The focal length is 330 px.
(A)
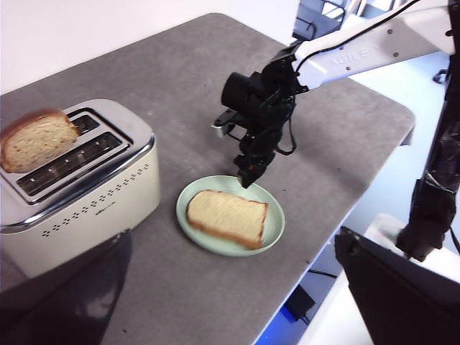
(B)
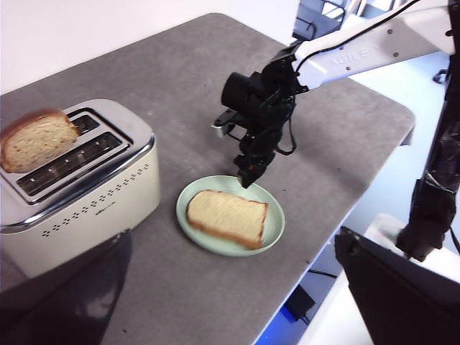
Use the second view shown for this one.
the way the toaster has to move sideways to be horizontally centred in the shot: right.
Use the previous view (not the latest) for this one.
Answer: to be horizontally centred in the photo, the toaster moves right.
